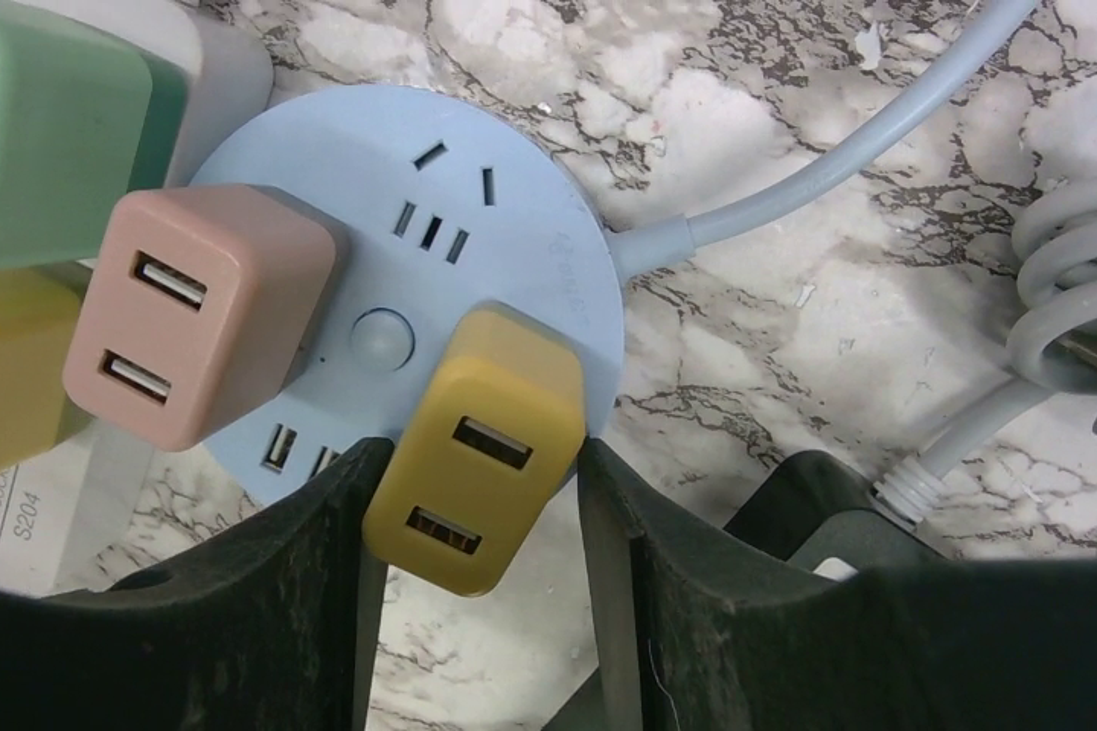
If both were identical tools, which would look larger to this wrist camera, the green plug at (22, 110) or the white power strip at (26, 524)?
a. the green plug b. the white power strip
a
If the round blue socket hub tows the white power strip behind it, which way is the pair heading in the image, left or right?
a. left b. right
b
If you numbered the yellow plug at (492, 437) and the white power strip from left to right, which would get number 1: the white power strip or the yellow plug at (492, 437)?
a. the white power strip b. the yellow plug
a
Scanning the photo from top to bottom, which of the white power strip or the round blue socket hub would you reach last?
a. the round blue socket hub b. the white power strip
b
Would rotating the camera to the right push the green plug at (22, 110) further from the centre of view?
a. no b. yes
b
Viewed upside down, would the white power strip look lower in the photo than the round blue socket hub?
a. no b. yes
a
